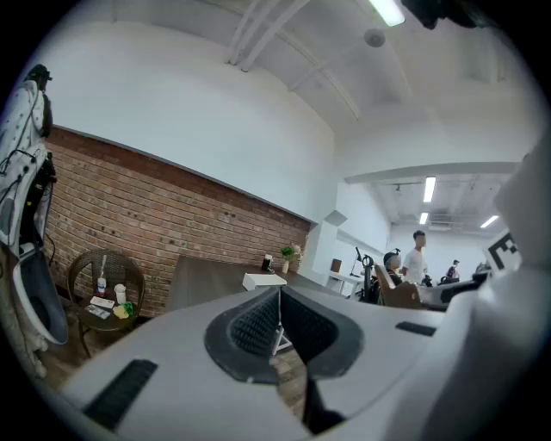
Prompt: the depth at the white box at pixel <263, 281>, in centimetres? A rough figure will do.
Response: 75 cm.

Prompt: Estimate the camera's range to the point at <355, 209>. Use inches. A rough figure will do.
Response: 96 in.

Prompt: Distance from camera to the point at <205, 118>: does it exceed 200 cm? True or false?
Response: False.

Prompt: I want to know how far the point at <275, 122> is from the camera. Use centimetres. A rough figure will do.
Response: 123 cm.

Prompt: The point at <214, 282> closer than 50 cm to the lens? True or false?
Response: False.

